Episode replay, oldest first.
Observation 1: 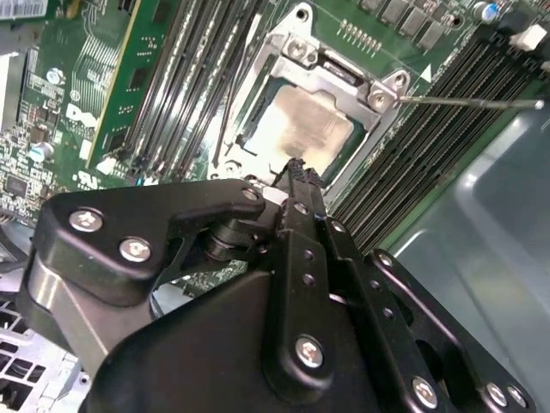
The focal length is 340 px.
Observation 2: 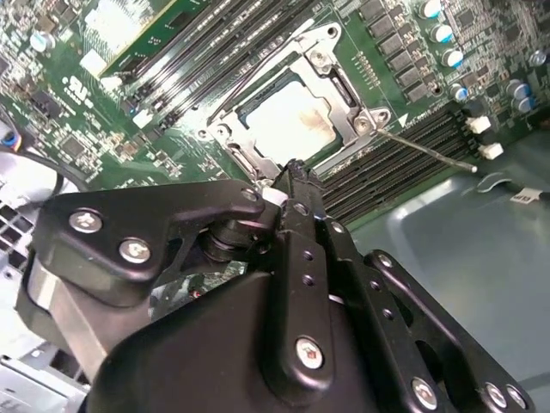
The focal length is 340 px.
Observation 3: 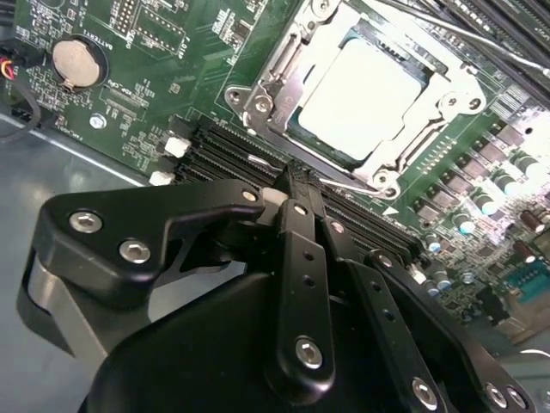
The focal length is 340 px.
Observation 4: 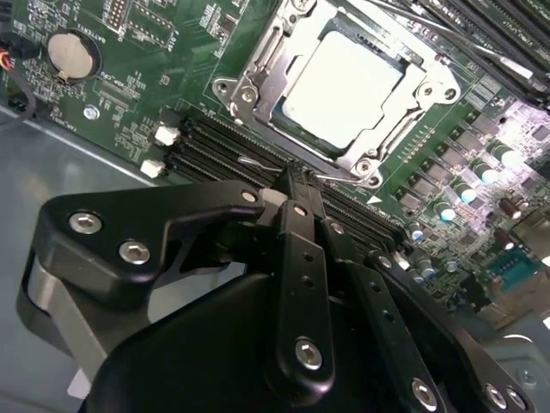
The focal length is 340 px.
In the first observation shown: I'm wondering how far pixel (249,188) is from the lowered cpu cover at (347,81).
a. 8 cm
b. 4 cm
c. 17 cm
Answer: a.
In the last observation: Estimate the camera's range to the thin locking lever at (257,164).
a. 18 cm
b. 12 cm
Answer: a.
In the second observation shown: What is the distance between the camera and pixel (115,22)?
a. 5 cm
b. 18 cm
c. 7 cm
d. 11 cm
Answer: b.
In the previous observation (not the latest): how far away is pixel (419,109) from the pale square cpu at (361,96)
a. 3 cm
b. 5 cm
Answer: a.
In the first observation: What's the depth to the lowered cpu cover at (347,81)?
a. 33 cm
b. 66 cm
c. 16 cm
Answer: c.
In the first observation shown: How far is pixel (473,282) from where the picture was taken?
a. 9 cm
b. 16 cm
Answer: b.
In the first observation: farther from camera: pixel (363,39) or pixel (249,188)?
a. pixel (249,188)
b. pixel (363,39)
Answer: b.
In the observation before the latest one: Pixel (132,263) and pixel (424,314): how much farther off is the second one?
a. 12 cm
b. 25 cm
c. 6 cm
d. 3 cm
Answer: d.
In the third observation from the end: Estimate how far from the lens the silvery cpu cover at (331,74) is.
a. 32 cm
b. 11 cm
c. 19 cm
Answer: c.
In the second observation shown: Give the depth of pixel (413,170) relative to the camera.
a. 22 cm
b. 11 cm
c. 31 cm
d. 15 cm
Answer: a.
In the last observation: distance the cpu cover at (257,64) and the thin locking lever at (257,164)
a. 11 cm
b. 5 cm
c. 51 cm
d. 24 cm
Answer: b.
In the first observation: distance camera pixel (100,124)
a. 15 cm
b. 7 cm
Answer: a.
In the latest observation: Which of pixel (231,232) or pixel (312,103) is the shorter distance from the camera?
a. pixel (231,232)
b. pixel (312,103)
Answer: a.
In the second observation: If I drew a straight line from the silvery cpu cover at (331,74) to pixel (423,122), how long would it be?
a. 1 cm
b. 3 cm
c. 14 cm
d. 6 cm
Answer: d.
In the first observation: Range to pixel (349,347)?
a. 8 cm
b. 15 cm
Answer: a.
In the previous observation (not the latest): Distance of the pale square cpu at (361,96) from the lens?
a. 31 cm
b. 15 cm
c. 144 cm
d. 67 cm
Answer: b.
